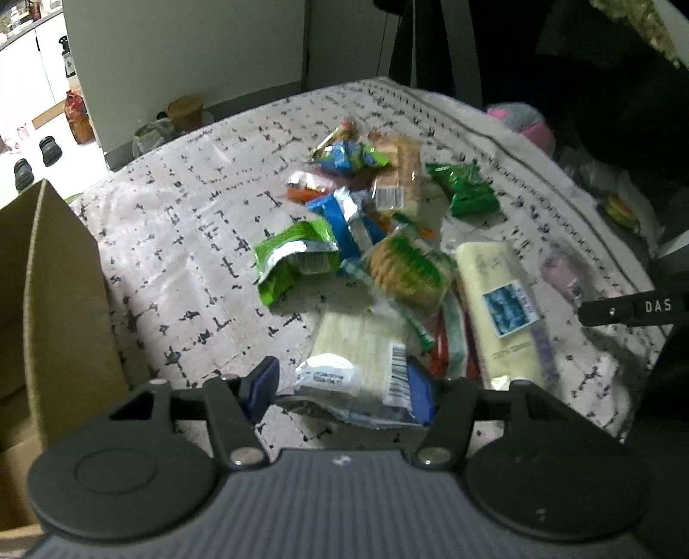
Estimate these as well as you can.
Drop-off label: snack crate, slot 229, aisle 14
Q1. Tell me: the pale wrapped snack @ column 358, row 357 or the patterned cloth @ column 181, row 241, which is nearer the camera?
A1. the pale wrapped snack

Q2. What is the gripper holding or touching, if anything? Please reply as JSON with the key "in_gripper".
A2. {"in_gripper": "pale item in a clear wrapper with a barcode"}

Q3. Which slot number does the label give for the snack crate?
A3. The label gives slot 229.

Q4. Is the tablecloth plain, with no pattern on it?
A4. No, it's patterned.

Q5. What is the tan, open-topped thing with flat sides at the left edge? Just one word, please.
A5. Box

